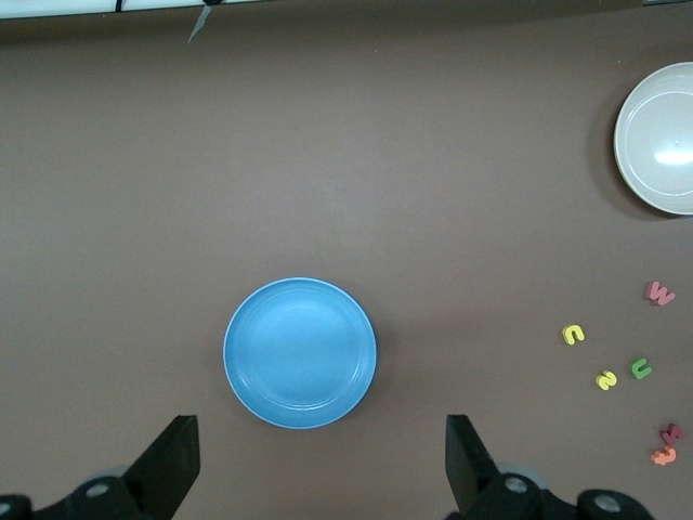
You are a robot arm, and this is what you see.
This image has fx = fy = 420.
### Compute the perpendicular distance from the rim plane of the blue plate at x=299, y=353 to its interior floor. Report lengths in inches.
0.6

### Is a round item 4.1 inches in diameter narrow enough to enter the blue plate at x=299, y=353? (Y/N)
Y

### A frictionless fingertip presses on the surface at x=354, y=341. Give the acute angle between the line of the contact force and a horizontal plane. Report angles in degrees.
84

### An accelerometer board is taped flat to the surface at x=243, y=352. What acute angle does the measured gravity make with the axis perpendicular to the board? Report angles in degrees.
23

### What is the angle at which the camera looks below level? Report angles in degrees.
89

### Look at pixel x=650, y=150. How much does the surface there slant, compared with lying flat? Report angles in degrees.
1

